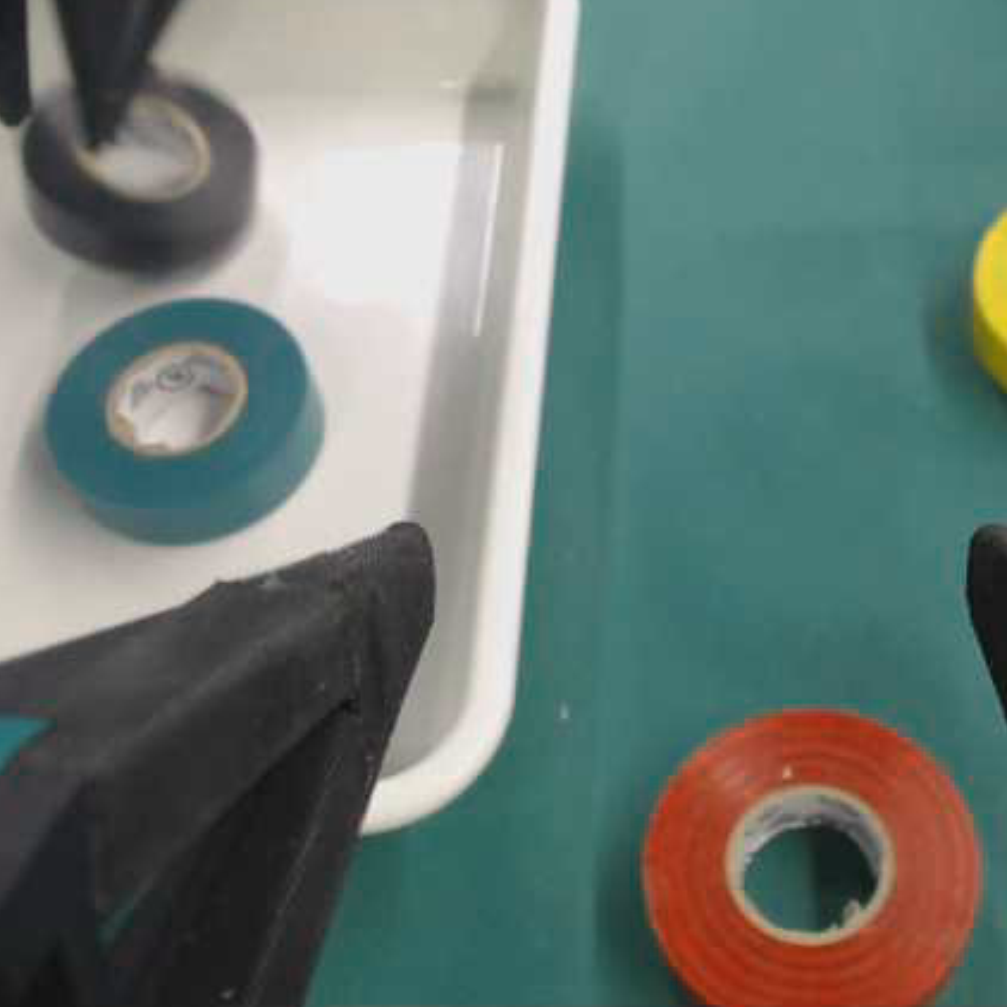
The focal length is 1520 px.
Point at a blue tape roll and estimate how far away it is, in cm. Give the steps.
Pixel: (206, 366)
Edge pixels: (70, 479), (305, 362)
Span in pixels = sqrt((305 - 70)^2 + (479 - 362)^2) = 263 px
Physical span ≈ 6.9 cm
Distance from the camera = focal length * physical span / span in pixels = 1520 * 6.9 / 263 = 39.9 cm
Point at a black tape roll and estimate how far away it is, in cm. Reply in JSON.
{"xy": [177, 223], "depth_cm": 45.1}
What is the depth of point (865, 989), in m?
0.321
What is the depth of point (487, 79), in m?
0.502
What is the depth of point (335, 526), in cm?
41.3
